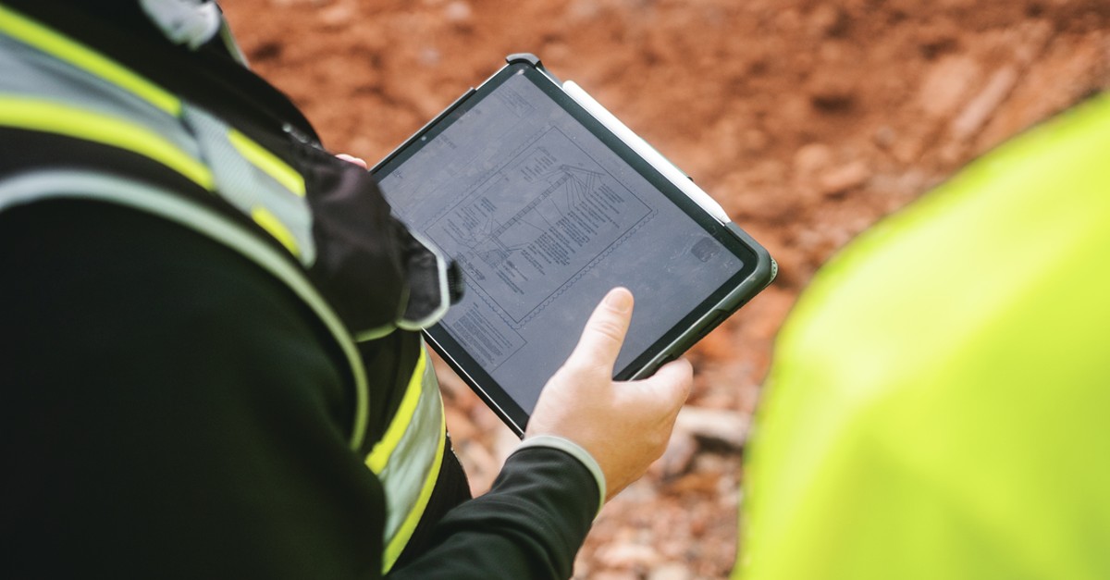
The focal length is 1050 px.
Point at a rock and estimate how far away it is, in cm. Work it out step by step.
Location: (714, 425)
Edge pixels: (678, 417), (747, 434)
Size in the image = √((747 − 678)² + (434 − 417)²) = 71 px
Real size ≈ 8.2 cm
Depth = focal length × real size / size in the image = 1050 × 8.2 / 71 = 121.3 cm
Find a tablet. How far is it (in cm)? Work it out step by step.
Location: (561, 235)
Edge pixels: (401, 144), (715, 325)
Size in the image = √((715 − 401)² + (325 − 144)²) = 362 px
Real size ≈ 28.6 cm
Depth = focal length × real size / size in the image = 1050 × 28.6 / 362 = 83.0 cm
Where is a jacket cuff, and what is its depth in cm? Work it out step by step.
Location: (575, 454)
Edge pixels: (533, 436), (605, 487)
Size in the image = √((605 − 533)² + (487 − 436)²) = 88 px
Real size ≈ 6.3 cm
Depth = focal length × real size / size in the image = 1050 × 6.3 / 88 = 75.2 cm
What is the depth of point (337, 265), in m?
0.547
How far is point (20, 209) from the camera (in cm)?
44.9
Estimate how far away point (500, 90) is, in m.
0.886
